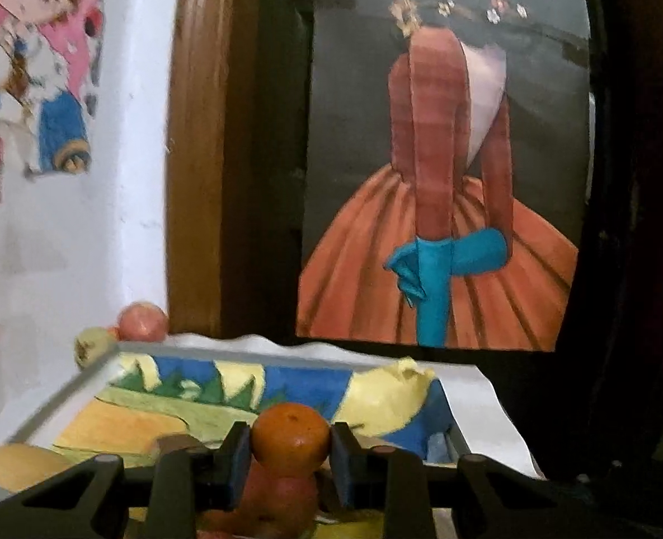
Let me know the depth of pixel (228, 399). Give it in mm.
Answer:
roughly 395 mm
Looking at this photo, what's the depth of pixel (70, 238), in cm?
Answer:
roughly 40.0 cm
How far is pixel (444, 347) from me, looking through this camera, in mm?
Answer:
roughly 824 mm
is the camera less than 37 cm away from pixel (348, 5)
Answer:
no
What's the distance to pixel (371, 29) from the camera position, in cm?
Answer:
roughly 68.4 cm
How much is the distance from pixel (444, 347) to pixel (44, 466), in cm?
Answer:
roughly 76.4 cm
